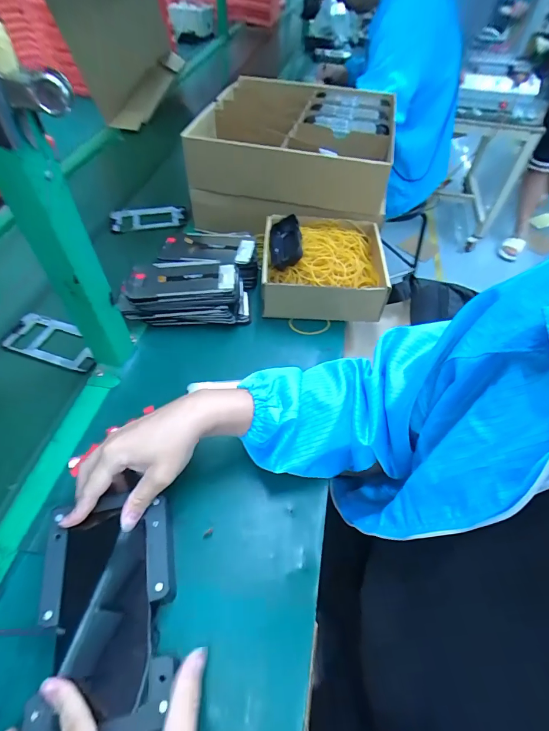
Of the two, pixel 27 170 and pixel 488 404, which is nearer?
pixel 488 404

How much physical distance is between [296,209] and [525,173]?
74.80 inches

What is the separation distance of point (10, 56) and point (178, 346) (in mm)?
354

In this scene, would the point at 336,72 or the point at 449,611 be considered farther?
the point at 336,72

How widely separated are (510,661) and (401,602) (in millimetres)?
124

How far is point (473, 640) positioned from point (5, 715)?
0.379 m

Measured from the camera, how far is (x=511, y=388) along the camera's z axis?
0.831ft

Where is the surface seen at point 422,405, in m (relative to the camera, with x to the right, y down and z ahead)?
(0.140, 0.038, 0.346)

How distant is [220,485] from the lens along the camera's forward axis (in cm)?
42.7

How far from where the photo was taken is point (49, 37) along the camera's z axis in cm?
102.9

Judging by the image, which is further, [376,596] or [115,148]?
[115,148]

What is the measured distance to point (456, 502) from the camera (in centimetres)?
26.0

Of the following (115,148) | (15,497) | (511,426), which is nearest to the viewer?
(511,426)

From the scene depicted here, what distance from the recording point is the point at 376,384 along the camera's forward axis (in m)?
0.399

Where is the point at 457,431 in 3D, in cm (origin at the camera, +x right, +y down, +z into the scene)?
(14.1, 5.1, 28.2)

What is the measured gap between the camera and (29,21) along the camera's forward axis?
165.7 centimetres

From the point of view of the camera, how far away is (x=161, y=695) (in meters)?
0.289

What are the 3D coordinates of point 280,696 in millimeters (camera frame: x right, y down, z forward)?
(5, 287, 318)

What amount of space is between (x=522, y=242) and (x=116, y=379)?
2.327 meters

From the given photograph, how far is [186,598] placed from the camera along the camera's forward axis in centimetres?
35.9

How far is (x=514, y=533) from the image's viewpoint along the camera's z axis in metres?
0.208

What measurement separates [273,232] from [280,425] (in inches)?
14.89

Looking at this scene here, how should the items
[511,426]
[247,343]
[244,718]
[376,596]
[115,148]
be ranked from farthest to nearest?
[115,148]
[247,343]
[376,596]
[244,718]
[511,426]
